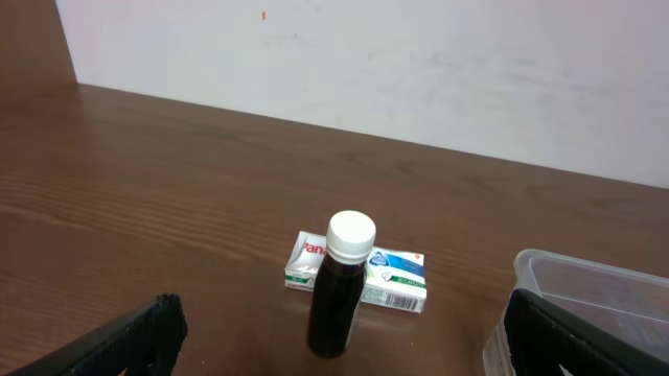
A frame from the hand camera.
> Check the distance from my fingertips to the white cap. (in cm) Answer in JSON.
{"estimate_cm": 11.4}
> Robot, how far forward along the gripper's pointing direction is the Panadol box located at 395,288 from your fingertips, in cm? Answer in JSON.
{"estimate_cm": 14.5}
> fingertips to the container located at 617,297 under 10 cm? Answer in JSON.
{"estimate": false}
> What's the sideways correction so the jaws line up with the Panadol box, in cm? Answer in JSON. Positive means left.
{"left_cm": -5.0}
